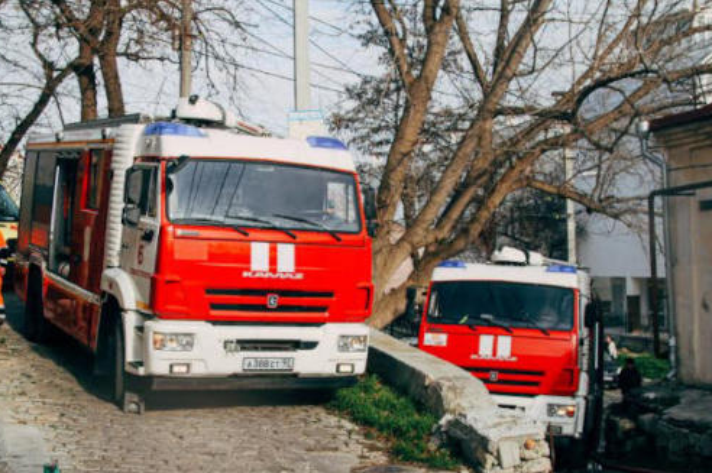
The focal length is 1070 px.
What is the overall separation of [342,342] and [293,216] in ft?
4.71

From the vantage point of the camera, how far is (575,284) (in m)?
14.8

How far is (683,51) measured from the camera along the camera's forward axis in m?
18.2

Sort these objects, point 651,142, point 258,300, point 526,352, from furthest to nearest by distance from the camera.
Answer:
point 651,142
point 526,352
point 258,300

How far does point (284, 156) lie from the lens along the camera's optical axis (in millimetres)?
11172

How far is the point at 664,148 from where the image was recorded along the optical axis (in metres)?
18.7

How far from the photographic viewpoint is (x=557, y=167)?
30.2 meters

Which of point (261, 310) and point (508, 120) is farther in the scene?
point (508, 120)

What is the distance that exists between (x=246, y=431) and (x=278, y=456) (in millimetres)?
1019

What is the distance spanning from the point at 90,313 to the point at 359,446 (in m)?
3.82

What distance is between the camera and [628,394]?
19597mm

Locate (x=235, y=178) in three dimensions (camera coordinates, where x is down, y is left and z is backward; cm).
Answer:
(-59, 123, -1089)

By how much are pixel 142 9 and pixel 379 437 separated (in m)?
7.39

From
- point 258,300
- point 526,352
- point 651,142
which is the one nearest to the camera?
point 258,300

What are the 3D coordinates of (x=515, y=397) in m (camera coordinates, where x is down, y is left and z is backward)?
(2.16, -2.15, -14.33)

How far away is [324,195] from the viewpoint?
11.3 meters

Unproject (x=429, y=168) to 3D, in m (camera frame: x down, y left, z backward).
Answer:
(-1.41, -1.51, -22.22)

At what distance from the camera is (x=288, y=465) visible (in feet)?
30.9

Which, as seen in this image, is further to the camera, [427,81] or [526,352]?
[427,81]

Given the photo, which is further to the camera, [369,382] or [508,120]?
[508,120]

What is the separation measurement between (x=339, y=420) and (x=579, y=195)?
1114 centimetres

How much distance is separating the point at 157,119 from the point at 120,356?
2.81 meters

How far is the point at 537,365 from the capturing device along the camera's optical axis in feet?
46.7
